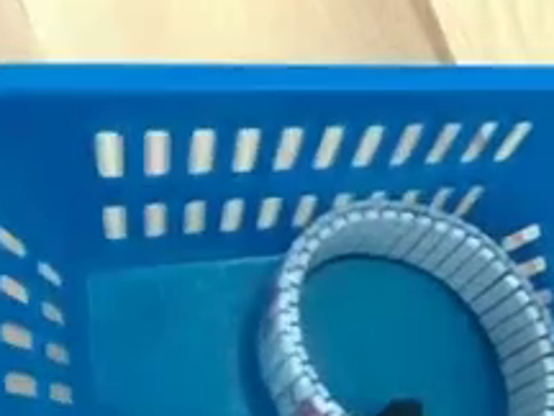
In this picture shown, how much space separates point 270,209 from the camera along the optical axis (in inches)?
6.48

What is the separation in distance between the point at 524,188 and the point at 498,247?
0.013 metres

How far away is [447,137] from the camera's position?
147mm

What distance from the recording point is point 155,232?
0.165 meters

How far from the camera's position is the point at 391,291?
179 millimetres

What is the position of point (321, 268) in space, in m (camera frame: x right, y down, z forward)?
(0.010, 0.013, 0.177)

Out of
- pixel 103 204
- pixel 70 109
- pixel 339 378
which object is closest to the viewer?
pixel 70 109

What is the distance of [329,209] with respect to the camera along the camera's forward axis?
6.53 inches

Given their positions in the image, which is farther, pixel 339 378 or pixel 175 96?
pixel 339 378

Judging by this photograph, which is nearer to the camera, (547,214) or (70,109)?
(70,109)

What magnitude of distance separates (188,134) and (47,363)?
0.141 feet

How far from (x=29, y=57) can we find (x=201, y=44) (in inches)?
1.34

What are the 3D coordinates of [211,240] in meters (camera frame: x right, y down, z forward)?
(-0.012, 0.007, 0.171)

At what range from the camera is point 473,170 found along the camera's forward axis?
0.159 m

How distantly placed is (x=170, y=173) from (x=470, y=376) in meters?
0.078

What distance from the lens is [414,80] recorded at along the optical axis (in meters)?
0.133

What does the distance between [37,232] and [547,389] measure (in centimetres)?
9.6

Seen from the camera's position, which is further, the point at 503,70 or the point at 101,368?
the point at 101,368

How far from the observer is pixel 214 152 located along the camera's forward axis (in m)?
0.145

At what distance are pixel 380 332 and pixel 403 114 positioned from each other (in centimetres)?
5.6

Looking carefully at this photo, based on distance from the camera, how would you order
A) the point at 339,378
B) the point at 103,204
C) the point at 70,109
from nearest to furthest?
the point at 70,109
the point at 103,204
the point at 339,378

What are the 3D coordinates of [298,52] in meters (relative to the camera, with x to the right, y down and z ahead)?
(0.006, -0.034, 0.194)

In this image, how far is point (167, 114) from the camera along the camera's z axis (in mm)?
131
